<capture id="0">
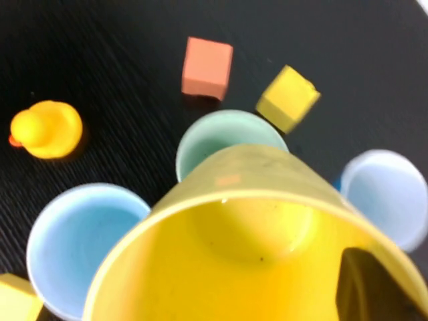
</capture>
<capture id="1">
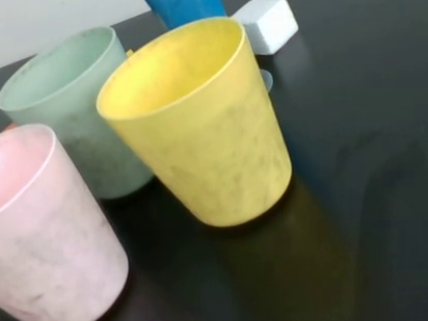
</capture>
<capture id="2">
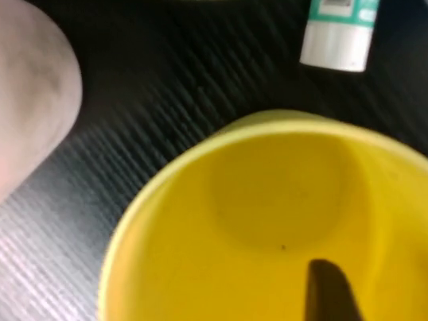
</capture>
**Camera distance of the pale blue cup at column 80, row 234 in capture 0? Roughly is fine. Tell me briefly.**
0.29 m or so.

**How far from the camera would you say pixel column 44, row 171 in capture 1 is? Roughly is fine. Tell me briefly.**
0.27 m from the camera.

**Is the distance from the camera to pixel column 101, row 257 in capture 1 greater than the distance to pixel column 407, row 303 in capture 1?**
Yes

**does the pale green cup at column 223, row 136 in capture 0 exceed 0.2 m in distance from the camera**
Yes

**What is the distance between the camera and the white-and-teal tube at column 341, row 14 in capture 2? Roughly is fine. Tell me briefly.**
0.16 m or so.

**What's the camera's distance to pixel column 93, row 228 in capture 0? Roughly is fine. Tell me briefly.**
Looks like 0.30 m.

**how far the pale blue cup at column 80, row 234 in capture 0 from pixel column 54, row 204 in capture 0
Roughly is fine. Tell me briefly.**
My estimate is 0.06 m.

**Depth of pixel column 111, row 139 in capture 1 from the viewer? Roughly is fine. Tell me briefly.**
About 0.36 m from the camera.

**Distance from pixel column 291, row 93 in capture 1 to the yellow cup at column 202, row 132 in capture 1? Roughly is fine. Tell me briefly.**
It comes to 0.12 m.

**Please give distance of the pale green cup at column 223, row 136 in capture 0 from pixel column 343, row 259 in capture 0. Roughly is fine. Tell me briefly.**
It comes to 0.20 m.

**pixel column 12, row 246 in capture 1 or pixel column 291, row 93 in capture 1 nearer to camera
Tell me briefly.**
Pixel column 12, row 246 in capture 1 is nearer the lens.

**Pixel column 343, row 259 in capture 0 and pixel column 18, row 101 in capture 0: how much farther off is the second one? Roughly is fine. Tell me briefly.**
Pixel column 18, row 101 in capture 0 is farther by 0.23 m.

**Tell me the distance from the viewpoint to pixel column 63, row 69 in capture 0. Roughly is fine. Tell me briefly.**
The depth is 0.35 m.

